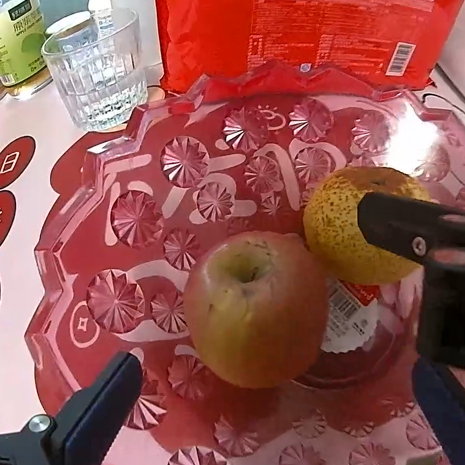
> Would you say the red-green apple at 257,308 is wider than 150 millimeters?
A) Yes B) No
B) No
